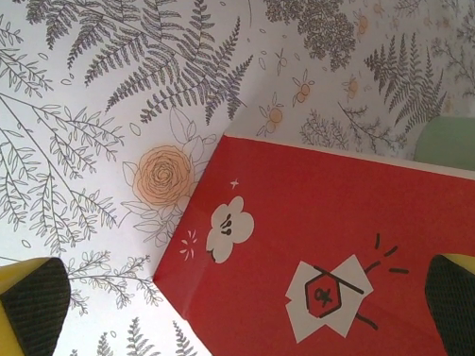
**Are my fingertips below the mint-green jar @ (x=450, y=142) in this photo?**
Yes.

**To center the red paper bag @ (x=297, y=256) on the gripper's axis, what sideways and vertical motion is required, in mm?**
Right 24 mm, then down 45 mm.

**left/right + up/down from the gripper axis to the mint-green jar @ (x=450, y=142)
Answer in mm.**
Right 217 mm, then down 97 mm.

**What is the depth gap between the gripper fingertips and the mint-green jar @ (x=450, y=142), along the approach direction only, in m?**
0.271 m.

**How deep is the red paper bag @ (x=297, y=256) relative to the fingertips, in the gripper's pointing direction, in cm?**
5.3 cm.

